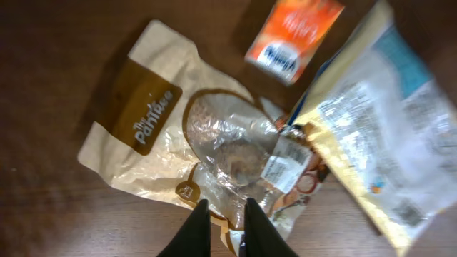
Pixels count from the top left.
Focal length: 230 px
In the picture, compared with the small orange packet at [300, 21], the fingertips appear lower.
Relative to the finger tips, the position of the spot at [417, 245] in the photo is lower.
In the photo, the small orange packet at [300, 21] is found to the right of the gripper.
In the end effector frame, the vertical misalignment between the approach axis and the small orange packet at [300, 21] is 6.8 cm up.
